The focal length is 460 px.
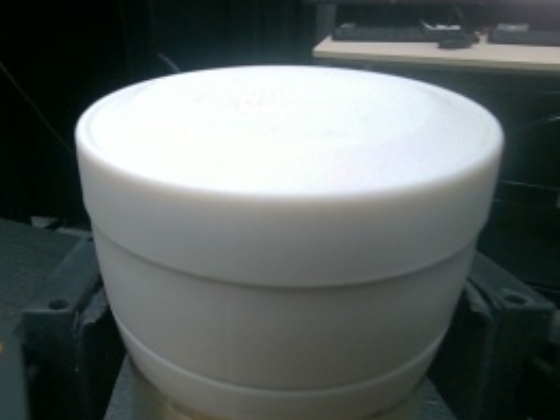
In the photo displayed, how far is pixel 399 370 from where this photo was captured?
6.8 cm

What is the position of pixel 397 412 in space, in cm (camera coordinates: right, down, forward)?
(1.8, 3.1, 7.3)

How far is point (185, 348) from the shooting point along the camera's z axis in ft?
0.202

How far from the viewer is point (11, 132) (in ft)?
4.282

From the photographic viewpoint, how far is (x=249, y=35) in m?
2.151

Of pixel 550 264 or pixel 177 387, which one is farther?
pixel 550 264

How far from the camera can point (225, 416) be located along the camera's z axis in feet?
0.215

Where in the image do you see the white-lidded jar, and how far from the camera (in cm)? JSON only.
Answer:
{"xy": [287, 232], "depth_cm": 5.2}

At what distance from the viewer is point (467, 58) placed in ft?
5.593

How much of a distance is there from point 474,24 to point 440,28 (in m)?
0.152

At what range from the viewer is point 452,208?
0.056 metres

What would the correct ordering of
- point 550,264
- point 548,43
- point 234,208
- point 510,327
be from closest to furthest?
point 234,208 → point 510,327 → point 550,264 → point 548,43

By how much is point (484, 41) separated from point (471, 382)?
2132 millimetres

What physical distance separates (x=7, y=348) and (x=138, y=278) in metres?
0.024

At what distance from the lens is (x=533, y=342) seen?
0.254 feet

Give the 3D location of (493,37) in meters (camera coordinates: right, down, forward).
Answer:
(0.811, -0.666, 1.904)

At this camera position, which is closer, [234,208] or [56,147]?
[234,208]
